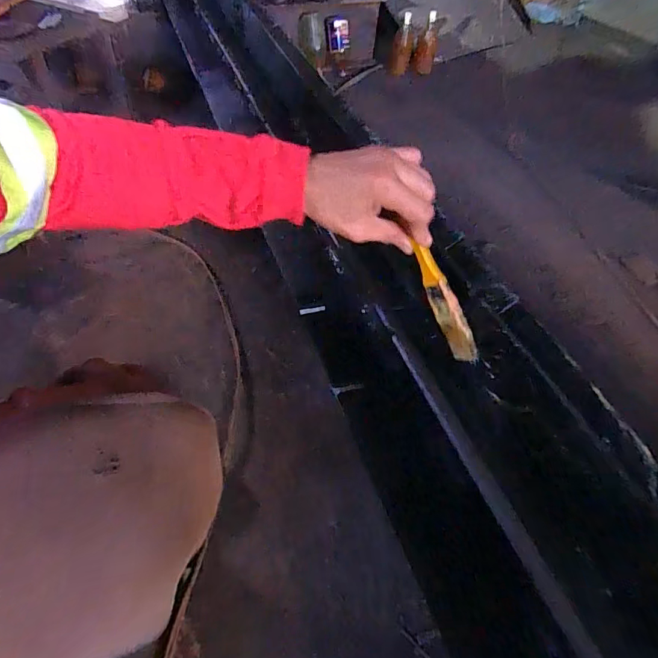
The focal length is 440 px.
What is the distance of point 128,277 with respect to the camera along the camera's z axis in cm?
80.8

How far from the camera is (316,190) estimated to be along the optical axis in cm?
34.0

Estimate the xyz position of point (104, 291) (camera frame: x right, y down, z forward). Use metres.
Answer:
(-0.407, -0.073, 0.788)

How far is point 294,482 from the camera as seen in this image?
62.1cm

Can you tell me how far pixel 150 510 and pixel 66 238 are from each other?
76.8cm

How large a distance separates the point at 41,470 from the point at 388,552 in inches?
18.59

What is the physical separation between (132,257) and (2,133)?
55.2 centimetres

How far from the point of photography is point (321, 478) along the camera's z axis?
622 millimetres

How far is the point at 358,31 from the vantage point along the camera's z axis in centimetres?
130.3

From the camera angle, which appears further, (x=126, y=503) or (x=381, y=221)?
(x=381, y=221)

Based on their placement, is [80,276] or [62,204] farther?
[80,276]

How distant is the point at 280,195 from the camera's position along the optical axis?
34.4 cm

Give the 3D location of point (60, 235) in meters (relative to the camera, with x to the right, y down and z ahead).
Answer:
(-0.499, -0.179, 0.796)

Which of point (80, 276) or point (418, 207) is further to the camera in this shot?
point (80, 276)

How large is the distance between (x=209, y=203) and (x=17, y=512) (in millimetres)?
247

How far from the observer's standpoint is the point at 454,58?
4.781 ft

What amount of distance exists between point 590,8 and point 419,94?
1103 mm

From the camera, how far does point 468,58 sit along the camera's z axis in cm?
146.3

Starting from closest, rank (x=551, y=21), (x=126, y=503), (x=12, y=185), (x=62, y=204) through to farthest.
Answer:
(x=126, y=503) → (x=12, y=185) → (x=62, y=204) → (x=551, y=21)

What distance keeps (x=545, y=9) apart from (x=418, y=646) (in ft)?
7.316

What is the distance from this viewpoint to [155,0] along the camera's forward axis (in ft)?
3.483

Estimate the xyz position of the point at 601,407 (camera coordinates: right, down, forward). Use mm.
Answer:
(225, 62, 372)

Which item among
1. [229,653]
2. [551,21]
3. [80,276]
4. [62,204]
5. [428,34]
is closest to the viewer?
[62,204]
